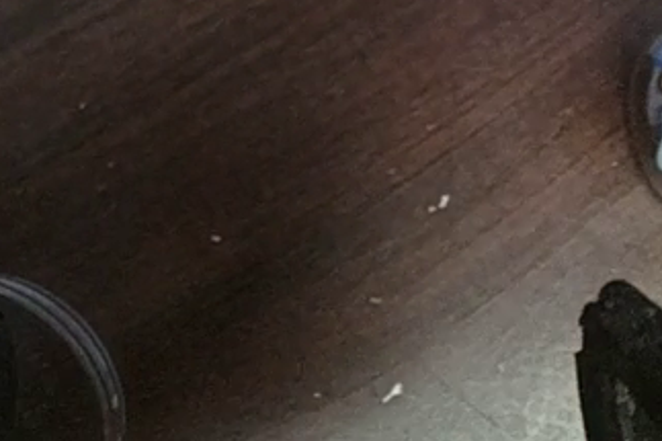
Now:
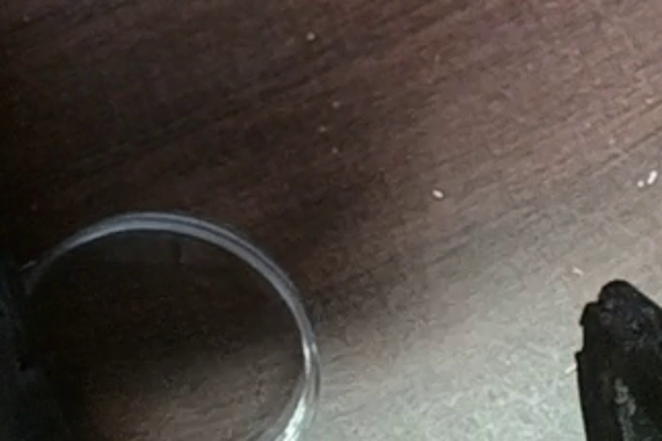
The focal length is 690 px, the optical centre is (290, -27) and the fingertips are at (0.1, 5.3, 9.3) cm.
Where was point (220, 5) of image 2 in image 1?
[3, 86]
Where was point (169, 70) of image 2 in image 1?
out of view
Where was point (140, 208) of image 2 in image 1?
out of view
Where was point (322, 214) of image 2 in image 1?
[109, 264]
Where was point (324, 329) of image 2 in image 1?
[127, 373]
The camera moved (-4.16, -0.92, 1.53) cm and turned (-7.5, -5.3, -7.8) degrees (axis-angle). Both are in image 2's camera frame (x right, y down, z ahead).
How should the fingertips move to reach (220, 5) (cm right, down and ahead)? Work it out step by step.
Same point in image 1: (3, 86)
Lens distortion: too large to triangulate
Depth ≈ 14.9 cm
Right of the camera = (x - centre x) * depth / focal length = (220 - 290) * 14.9 / 690 = -1.5 cm
Down from the camera = (y - centre y) * depth / focal length = (5 - (-27)) * 14.9 / 690 = 0.7 cm
Offset = (right, down, depth) - fingertips = (-1.5, 0.7, 14.9) - (0.1, 5.3, 9.3) = (-1.6, -4.6, 5.6) cm
If I closed now, would that point be between the fingertips? no
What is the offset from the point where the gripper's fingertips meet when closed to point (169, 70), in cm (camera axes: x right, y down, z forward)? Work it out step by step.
Same point in image 1: out of view, so can't triangulate
Depth ≈ 14.5 cm
Right of the camera = (x - centre x) * depth / focal length = (169 - 290) * 14.5 / 690 = -2.5 cm
Down from the camera = (y - centre y) * depth / focal length = (70 - (-27)) * 14.5 / 690 = 2.0 cm
Offset = (right, down, depth) - fingertips = (-2.5, 2.0, 14.5) - (0.1, 5.3, 9.3) = (-2.6, -3.3, 5.2) cm
If I closed now, would that point be between the fingertips? no
